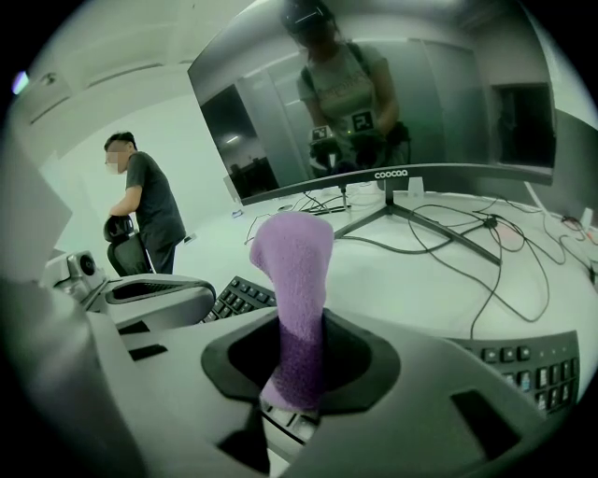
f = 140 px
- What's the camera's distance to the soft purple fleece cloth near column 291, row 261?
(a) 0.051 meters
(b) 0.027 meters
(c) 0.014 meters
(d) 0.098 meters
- (d) 0.098 meters
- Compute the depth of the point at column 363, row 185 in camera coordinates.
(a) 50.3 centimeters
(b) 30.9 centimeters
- (a) 50.3 centimeters
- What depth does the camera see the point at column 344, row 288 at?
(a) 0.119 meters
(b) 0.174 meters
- (b) 0.174 meters
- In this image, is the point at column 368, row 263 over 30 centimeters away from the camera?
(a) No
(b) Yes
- (a) No
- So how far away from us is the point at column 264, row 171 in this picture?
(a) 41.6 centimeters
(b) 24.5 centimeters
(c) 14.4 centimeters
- (b) 24.5 centimeters
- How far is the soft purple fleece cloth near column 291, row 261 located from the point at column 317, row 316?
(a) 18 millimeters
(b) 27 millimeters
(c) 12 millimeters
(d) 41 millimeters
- (d) 41 millimeters
